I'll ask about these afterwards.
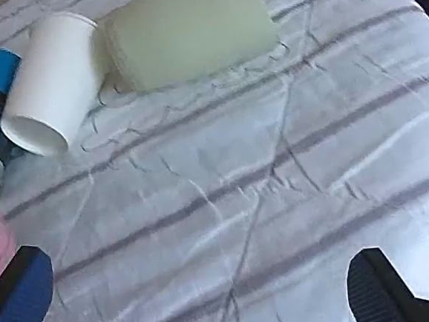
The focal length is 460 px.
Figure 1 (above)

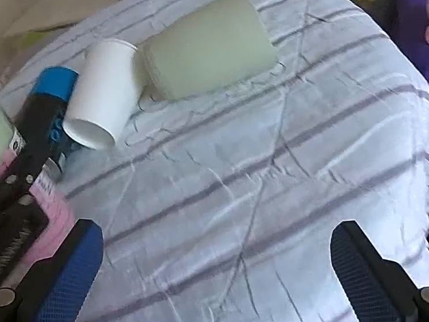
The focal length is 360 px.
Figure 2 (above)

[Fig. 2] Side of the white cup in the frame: left.
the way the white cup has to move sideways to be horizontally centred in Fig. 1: right.
